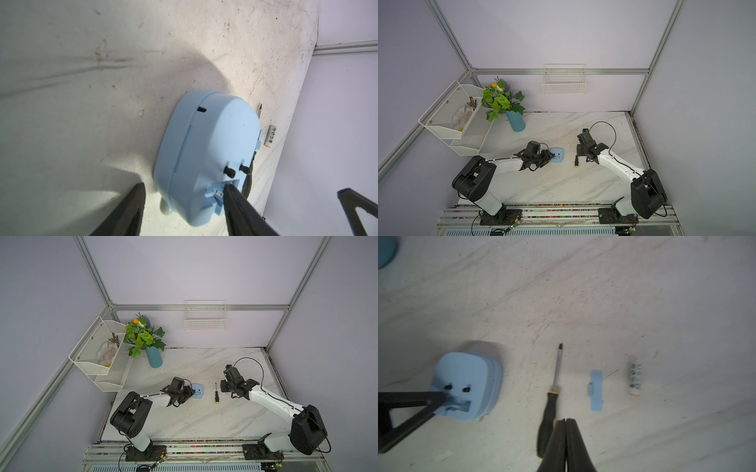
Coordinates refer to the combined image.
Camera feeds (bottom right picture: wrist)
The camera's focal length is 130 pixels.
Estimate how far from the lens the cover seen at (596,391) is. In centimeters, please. ~20.8 cm
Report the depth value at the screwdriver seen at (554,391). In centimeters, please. ~21.6 cm
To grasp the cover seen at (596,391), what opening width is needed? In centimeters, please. ~2.3 cm
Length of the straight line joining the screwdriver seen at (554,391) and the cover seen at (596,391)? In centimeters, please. ~6.7 cm
